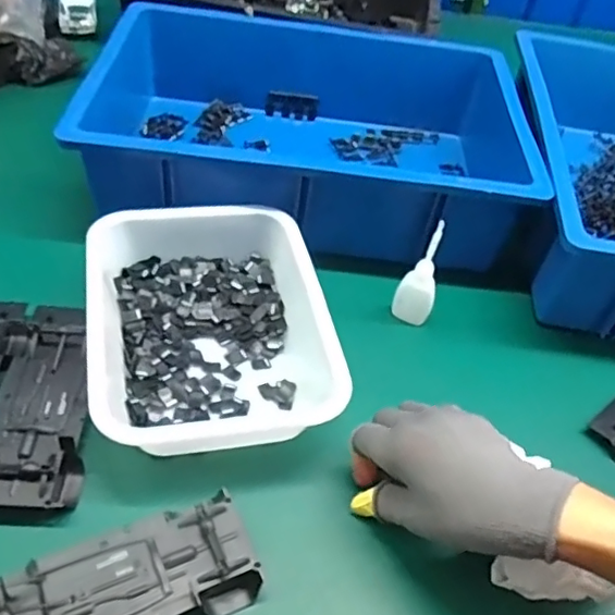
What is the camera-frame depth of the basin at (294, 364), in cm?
52.0
